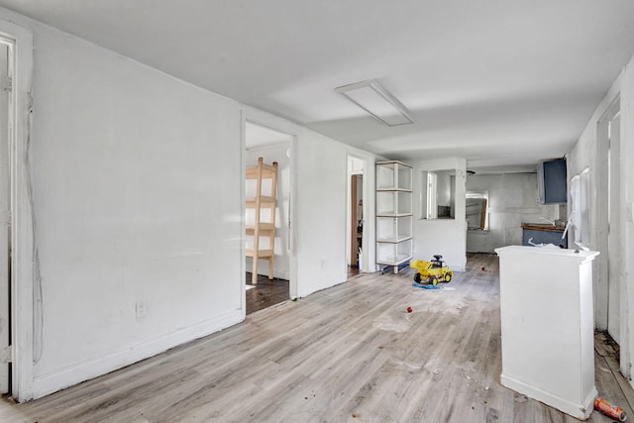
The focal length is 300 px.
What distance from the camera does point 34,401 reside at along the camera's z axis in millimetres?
1853

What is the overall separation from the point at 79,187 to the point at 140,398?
1.46m

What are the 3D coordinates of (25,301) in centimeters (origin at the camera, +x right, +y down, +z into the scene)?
(-178, 55, 184)

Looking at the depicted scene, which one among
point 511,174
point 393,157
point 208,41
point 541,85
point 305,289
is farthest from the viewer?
point 511,174

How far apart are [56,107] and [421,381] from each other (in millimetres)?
3100

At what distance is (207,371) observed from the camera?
89.2 inches

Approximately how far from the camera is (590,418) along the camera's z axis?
1765 millimetres

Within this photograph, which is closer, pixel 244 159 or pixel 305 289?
pixel 244 159

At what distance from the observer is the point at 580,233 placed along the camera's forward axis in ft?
13.1

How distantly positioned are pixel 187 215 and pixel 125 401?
143cm

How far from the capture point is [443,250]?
6.39m

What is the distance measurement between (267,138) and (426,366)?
3846 millimetres

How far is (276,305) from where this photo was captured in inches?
150

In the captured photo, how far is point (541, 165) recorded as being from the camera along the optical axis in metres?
6.84

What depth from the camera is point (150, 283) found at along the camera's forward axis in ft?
8.03

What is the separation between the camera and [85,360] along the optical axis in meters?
2.09

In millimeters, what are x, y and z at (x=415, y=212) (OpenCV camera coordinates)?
(2202, 22, 6738)

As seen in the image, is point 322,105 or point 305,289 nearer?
point 322,105

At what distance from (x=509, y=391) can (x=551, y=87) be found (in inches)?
100

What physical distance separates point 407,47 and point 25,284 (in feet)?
9.41

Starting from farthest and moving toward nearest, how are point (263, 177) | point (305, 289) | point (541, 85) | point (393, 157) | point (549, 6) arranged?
point (393, 157) → point (263, 177) → point (305, 289) → point (541, 85) → point (549, 6)

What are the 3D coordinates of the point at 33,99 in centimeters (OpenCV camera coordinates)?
(-176, -70, 187)

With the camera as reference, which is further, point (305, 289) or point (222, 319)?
point (305, 289)
